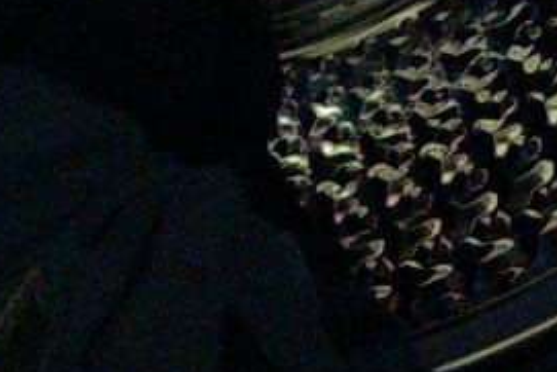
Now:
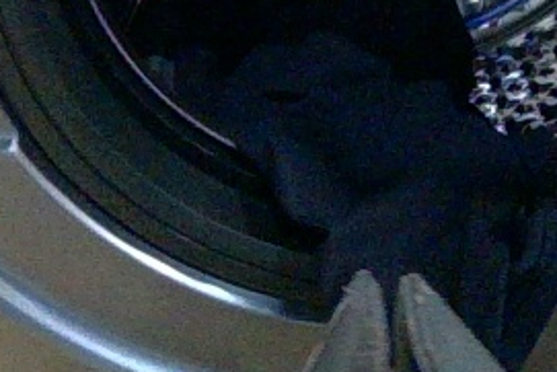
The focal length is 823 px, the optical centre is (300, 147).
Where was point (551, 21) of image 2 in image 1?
[395, 29]
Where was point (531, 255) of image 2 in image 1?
out of view
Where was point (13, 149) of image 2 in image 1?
out of view
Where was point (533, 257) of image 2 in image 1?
out of view
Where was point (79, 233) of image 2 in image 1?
out of view
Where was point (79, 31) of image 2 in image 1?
out of view
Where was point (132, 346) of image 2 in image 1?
out of view
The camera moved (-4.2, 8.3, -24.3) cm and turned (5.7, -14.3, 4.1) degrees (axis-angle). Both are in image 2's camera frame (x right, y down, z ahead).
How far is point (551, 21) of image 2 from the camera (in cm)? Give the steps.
In image 1: (395, 29)
Lens distortion: small
Corrected for the turn = (395, 29) rotated by (-5.7, 14.3, -4.1) degrees = (605, 93)
Disparity in y = 93 - 21 = 72 px
Pixels from centre = 93 - 147 = -54 px
Depth = (focal length * move down - pixels from centre * move ahead) / disparity = (823 * 8.3 - (-54) * (-24.3)) / 72 = (6830.9 - 1312.2) / 72 = 5518.7 / 72 = 76.6 cm
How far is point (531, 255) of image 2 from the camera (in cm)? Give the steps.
In image 1: out of view, so can't triangulate
Estimated depth ≈ 39.9 cm
